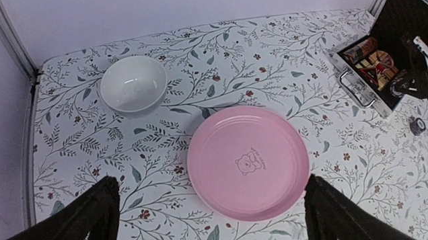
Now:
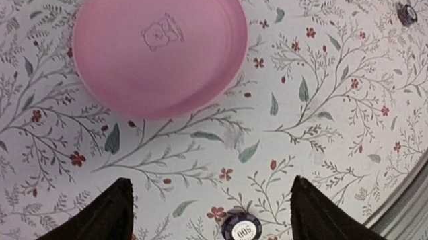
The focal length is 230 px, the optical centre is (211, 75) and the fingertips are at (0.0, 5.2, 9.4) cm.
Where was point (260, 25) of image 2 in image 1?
[313, 155]
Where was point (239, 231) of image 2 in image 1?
out of view
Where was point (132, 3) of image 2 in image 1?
[227, 137]
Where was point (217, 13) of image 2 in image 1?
[287, 149]
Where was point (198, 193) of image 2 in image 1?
out of view
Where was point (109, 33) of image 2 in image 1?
[212, 159]
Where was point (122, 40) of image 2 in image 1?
[222, 166]
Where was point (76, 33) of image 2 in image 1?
[189, 156]
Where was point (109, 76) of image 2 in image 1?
[214, 190]
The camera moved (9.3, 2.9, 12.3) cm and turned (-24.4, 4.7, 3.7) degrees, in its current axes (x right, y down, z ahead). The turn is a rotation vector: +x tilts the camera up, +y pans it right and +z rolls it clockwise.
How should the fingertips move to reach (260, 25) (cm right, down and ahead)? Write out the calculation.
In image 1: (313, 155)
Lens distortion: too large to triangulate
Depth by eye: about 28.2 cm
Right of the camera: about 6.2 cm
Down from the camera: about -6.3 cm
Offset = (right, down, depth) - fingertips = (6.2, -6.3, 28.2) - (0.0, 5.2, 9.4) = (6.2, -11.5, 18.8) cm
If I closed now, would that point be between the fingertips? no
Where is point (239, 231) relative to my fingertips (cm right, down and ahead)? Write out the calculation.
In image 1: out of view, so can't triangulate
Depth by eye: about 19.9 cm
Right of the camera: about 3.0 cm
Down from the camera: about 16.1 cm
Offset = (right, down, depth) - fingertips = (3.0, 16.1, 19.9) - (0.0, 5.2, 9.4) = (3.0, 10.9, 10.5) cm
If I closed now, would that point be between the fingertips? no
